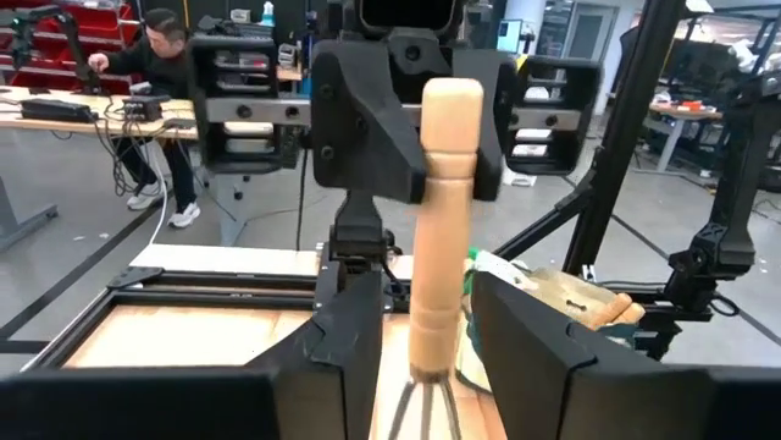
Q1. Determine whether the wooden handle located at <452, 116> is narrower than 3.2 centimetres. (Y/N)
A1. Y

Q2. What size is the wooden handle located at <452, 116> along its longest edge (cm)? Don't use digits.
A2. nine centimetres

